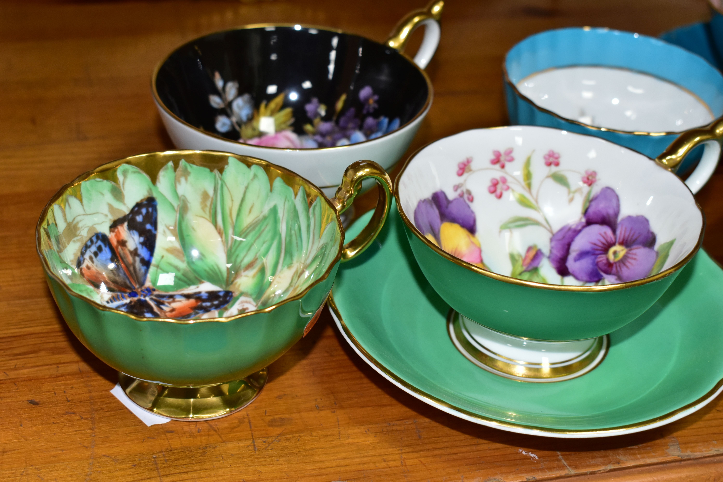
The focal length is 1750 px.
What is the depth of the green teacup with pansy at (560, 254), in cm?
61.7
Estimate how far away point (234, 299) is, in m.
0.590
